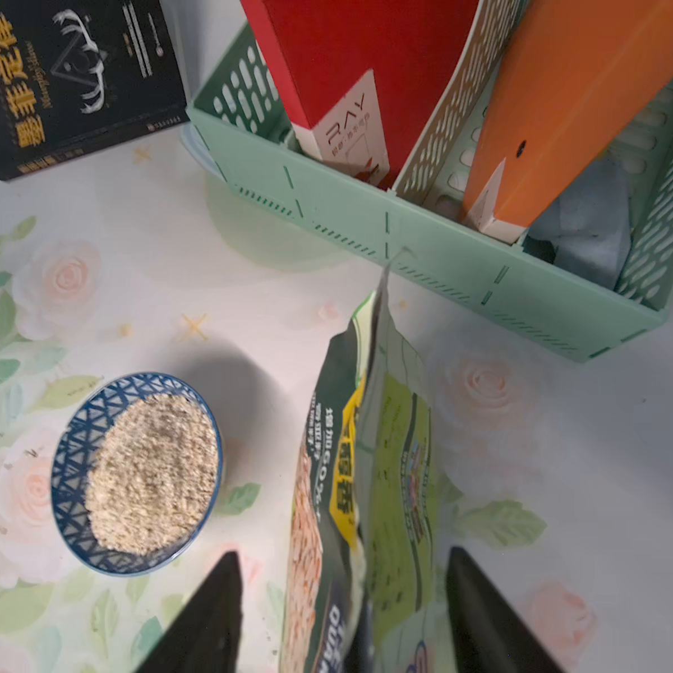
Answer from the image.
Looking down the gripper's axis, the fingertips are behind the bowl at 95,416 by 15.9 centimeters.
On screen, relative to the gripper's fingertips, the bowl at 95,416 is higher.
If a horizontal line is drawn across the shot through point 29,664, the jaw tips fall above it.
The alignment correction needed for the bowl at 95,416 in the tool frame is 17.4 centimeters left and 7.5 centimeters down.
